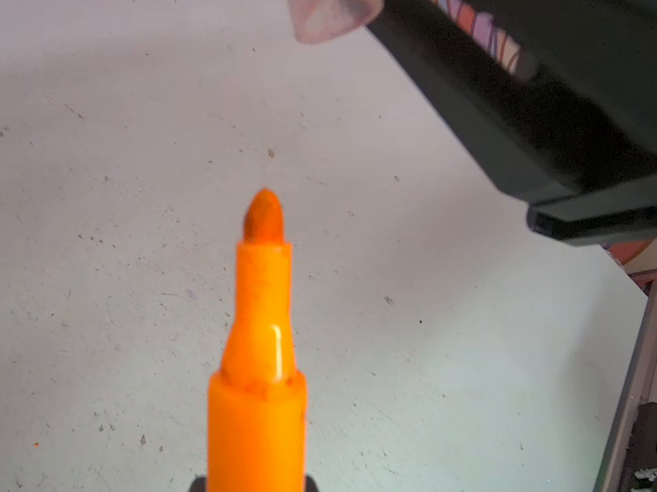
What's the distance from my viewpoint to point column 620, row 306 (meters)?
0.522 m
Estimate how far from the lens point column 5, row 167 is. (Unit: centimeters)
23.3 cm
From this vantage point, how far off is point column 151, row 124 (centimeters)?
30.6 cm
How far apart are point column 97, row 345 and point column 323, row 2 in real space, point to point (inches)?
7.9 in
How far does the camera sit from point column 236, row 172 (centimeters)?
32.8 cm
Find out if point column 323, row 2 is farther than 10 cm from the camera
No
